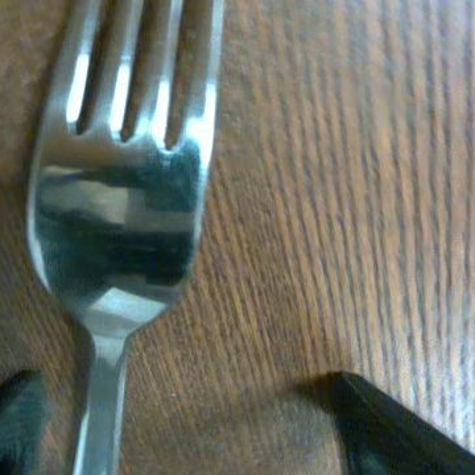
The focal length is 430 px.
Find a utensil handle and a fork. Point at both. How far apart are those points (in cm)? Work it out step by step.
Utensil handle: pixel (93, 424), depth ≈ 10.0 cm
Fork: pixel (116, 189), depth ≈ 7.4 cm
Gap across the image ≈ 5.3 cm
Depth gap = 10.0 - 7.4 = 2.6 cm
Straight-line distance = sqrt(gap across the image^2 + depth gap^2) = sqrt(5.3^2 + 2.6^2) = 5.9 cm
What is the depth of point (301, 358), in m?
0.094
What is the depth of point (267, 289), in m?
0.088
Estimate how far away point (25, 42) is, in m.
0.073
